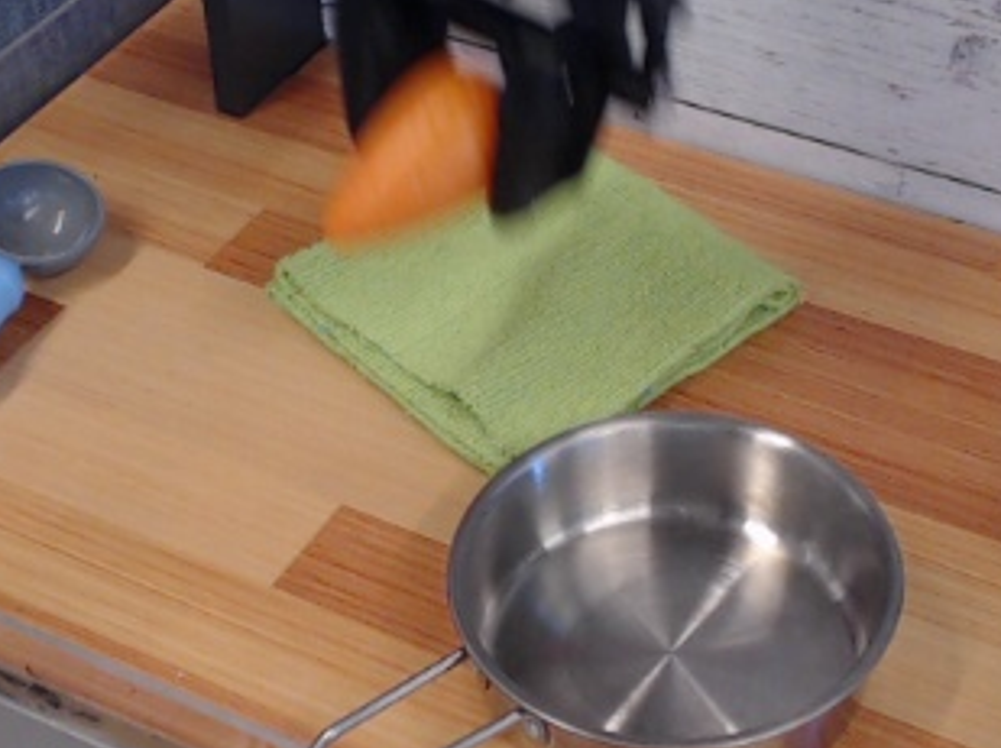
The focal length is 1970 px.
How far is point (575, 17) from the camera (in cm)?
42.5
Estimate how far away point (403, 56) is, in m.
0.467
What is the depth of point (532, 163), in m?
0.442
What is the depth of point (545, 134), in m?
0.436
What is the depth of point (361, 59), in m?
0.459
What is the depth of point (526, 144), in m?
0.440
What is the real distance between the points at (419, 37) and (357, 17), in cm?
2.1
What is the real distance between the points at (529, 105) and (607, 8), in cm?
2.7
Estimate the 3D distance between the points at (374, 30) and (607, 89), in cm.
6.1
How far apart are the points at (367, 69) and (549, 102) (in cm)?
5.4
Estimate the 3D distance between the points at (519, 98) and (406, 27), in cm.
5.1
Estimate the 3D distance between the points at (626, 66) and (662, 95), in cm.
1.1
